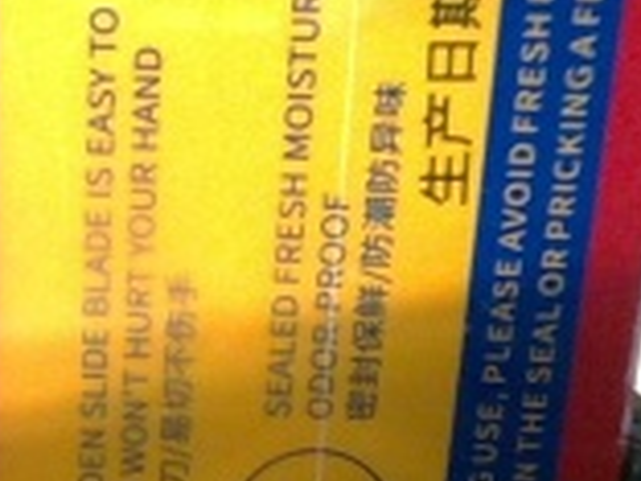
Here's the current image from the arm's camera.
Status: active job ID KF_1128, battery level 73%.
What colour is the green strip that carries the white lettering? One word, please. Blue
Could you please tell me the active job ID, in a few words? KF_1128
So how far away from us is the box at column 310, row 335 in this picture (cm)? 7.0 cm
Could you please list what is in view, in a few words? Printed packaging with English and Chinese text
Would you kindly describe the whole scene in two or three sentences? This is a slightly blurry close-up of a package printed in English and Chinese, with the text running sideways. Most of it is yellow with dark lettering, next to a blue strip with pale lettering and a red band at the right. The visible words mention a slide blade and sealed freshness.
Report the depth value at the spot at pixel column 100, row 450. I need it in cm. 6.8 cm
